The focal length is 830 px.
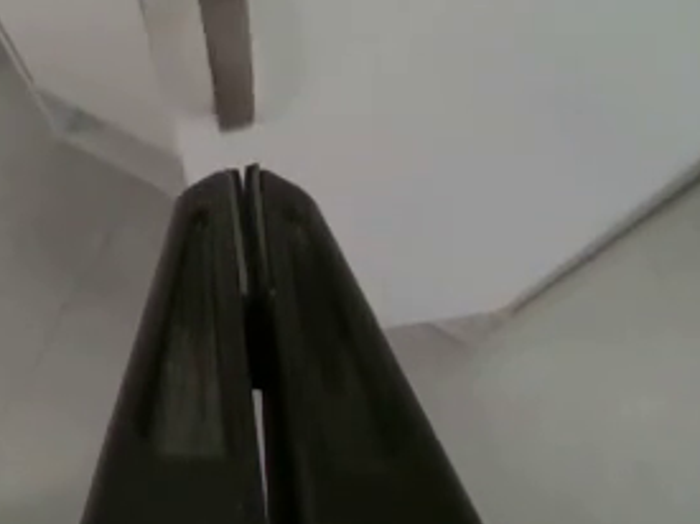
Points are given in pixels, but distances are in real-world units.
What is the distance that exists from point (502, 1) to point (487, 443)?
2.368 ft

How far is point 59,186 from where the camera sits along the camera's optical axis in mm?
1069

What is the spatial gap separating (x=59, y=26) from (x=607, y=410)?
0.782 metres

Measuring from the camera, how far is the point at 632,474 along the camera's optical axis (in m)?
1.073

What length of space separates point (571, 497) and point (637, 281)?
11.15 inches

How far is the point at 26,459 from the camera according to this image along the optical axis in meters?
0.984

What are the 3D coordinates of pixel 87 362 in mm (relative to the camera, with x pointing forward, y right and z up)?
(1026, -334, -129)

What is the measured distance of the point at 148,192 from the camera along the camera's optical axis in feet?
3.528

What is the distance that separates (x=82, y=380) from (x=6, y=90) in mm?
423

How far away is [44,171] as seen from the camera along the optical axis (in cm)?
107.1

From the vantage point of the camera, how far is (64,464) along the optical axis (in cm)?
99.0

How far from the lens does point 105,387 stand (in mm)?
1022

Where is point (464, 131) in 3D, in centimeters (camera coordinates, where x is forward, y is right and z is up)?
(57.6, 7.3, 8.7)

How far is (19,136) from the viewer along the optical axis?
108.2 centimetres

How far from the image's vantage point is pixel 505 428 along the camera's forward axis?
1.076m

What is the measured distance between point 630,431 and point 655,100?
2.216ft

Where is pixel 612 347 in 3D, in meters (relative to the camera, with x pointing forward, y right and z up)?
(1.110, 0.314, -0.105)
